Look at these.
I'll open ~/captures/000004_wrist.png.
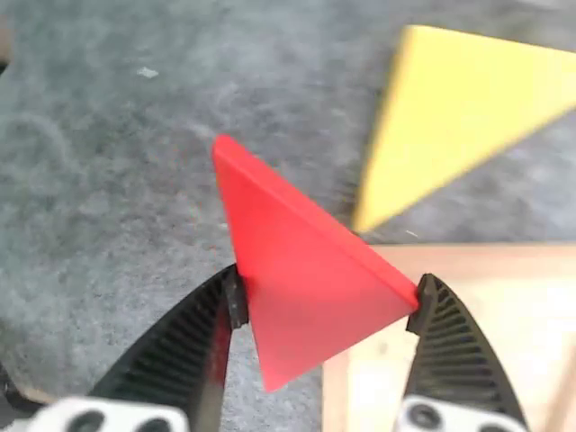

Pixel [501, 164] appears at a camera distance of 14.7 cm.
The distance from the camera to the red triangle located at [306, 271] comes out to 11.3 cm.
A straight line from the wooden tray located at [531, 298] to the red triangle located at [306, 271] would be 11.4 cm long.
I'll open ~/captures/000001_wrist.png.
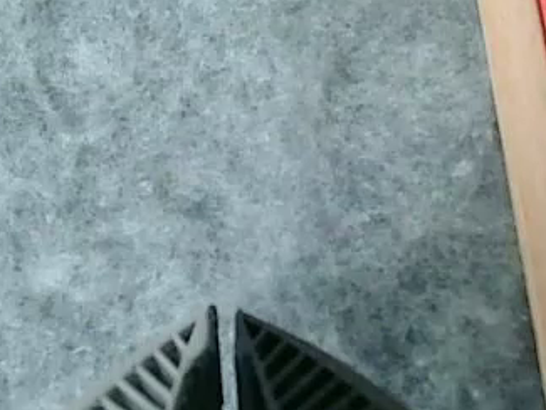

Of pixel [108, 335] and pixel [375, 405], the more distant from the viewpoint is pixel [108, 335].
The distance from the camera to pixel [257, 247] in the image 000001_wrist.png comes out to 14.7 cm.
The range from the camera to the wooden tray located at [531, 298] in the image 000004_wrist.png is 17.2 cm.
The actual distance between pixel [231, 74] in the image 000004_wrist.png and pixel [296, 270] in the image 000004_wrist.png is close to 6.7 cm.
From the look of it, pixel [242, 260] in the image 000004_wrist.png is 11.8 cm from the camera.
